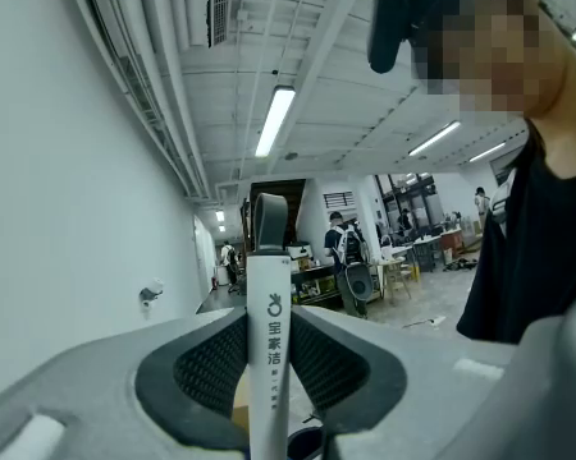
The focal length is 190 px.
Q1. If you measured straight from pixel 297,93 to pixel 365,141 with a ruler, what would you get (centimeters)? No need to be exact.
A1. Approximately 212 cm.

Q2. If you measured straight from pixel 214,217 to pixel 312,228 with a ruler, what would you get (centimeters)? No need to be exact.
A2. Approximately 234 cm.

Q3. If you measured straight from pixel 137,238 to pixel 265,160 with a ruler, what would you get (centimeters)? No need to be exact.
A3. Approximately 260 cm.

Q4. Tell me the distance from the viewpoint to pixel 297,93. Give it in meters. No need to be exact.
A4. Approximately 1.74 m.

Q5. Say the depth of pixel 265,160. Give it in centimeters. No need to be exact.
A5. Approximately 340 cm.

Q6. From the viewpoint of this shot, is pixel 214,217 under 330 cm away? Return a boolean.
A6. False

